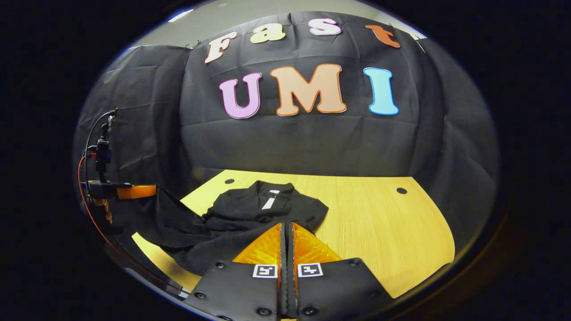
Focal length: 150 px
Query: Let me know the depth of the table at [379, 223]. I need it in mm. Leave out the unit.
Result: 342
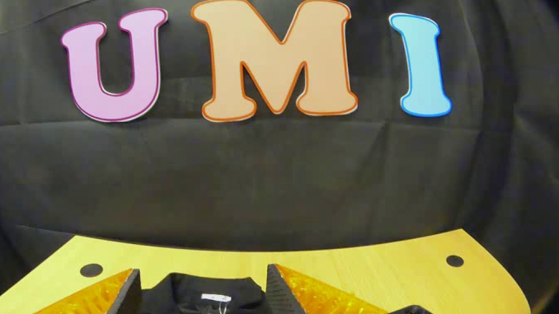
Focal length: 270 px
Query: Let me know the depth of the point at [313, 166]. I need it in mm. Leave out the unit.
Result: 646
